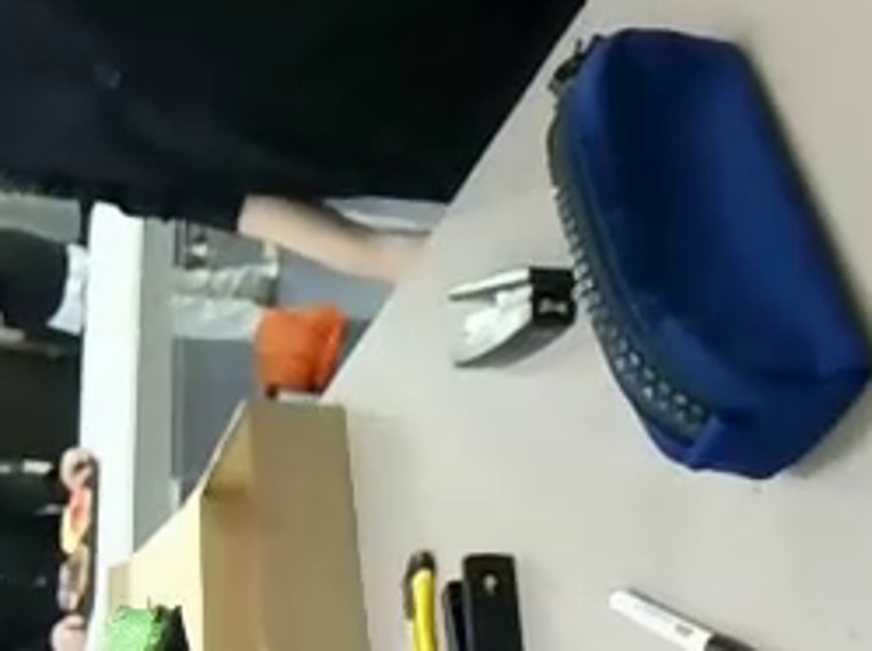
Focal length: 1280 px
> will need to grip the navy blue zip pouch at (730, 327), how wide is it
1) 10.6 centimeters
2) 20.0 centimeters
1
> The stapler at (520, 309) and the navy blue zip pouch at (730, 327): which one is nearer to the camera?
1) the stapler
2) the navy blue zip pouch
2
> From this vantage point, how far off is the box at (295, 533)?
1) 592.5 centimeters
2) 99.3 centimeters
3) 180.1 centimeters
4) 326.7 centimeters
2
